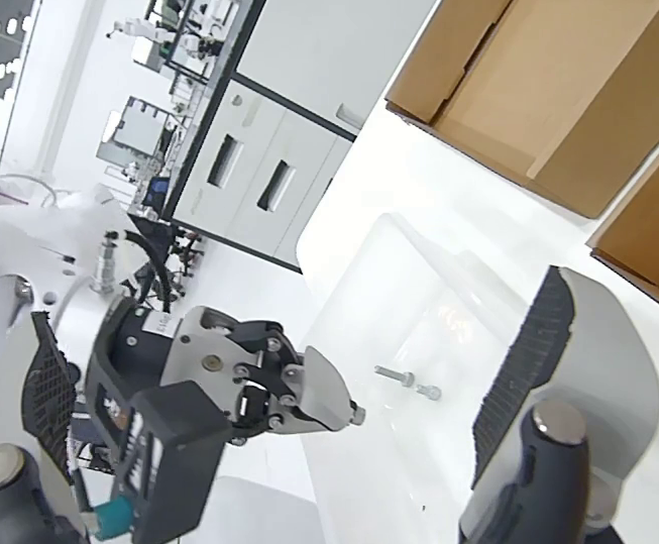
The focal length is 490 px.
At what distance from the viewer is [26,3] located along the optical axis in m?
5.065

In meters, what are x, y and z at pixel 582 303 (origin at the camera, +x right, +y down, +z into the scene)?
(0.048, 0.006, 0.094)

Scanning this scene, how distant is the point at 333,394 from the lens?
0.951 ft

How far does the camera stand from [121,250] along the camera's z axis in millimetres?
286

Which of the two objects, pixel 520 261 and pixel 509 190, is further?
pixel 509 190

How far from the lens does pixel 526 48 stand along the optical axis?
0.503 metres

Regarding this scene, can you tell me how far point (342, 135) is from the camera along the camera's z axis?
3.852 ft

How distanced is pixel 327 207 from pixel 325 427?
1.910 feet

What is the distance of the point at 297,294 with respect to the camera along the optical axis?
2.806m

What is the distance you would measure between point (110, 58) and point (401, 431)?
20.101 feet

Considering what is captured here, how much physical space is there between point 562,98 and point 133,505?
0.447 m

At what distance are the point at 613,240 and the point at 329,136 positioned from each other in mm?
967

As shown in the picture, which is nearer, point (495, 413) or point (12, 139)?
point (495, 413)

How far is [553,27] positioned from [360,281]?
0.313 metres

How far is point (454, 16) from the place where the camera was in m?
0.561

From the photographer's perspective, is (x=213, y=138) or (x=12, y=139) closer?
(x=213, y=138)

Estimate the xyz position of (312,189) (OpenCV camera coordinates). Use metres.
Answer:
(-0.061, -0.205, 1.231)

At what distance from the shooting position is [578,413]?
0.077 metres

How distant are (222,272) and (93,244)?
3.914 m

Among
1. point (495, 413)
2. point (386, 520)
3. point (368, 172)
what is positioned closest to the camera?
point (495, 413)

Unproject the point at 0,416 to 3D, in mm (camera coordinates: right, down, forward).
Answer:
(-61, 27, 84)

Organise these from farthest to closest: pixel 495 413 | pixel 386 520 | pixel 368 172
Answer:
pixel 368 172 > pixel 386 520 > pixel 495 413

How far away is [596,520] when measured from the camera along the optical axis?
75 mm
